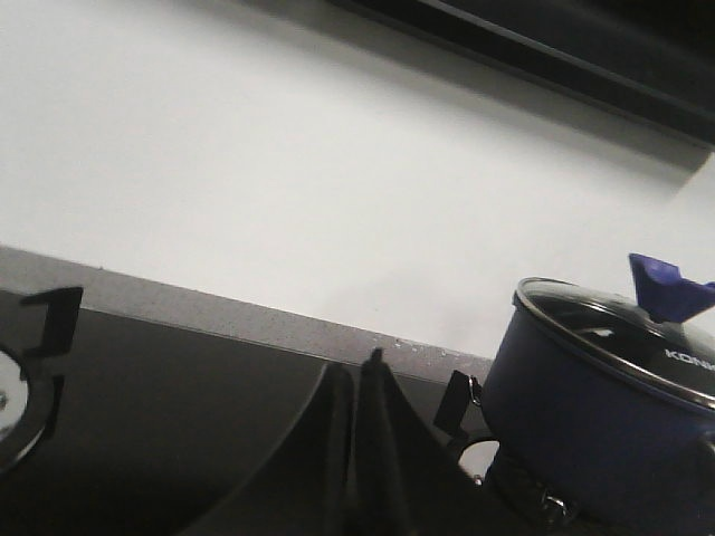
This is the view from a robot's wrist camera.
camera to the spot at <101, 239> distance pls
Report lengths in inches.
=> 21.2in
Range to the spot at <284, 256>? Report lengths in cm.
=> 57.5cm
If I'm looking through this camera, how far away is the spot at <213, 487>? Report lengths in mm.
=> 322mm
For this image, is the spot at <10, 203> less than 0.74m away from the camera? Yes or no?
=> yes
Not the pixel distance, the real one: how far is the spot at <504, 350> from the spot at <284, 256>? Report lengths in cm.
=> 28.0cm
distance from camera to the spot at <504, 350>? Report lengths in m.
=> 0.364m
